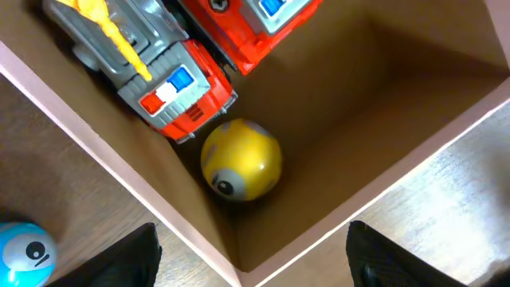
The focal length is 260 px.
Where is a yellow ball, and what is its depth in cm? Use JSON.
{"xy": [241, 151], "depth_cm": 16.8}
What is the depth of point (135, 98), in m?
0.13
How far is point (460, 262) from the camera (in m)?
0.30
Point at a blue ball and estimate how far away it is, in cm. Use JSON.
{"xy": [27, 244], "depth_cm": 18.2}
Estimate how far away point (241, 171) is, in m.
0.17
